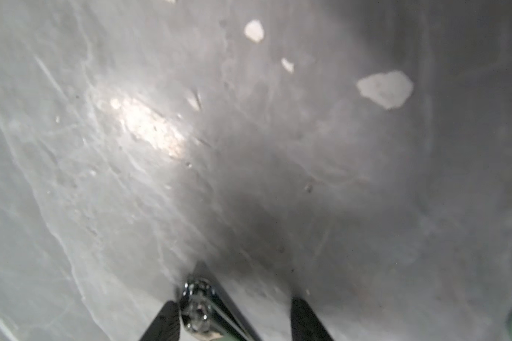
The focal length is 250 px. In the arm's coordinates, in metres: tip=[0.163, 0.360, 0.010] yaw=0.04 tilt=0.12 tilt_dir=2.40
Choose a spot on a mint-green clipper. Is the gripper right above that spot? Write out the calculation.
Mint-green clipper: pixel (226, 333)
Where the gripper would land: (223, 317)
Gap right in the picture ≈ 0.002 m
Gap up in the picture ≈ -0.002 m
Picture right, in the arm's axes = (cos(yaw), sin(yaw)) = (cos(0.04), sin(0.04)) = (0.999, 0.040)
Picture up, in the arm's axes = (-sin(yaw), cos(yaw)) = (-0.040, 0.999)
Move = gap right * picture right + gap up * picture up = 0.002 * (0.999, 0.040) + (-0.002) * (-0.040, 0.999) = (0.002, -0.002) m
Goal = tip + move = (0.163, 0.360) + (0.002, -0.002) = (0.165, 0.358) m
Distance to move = sqrt(0.002^2 + (-0.002)^2) = 0.003 m
Lined up (within 0.02 m)? 0.003 < 0.02, so yes
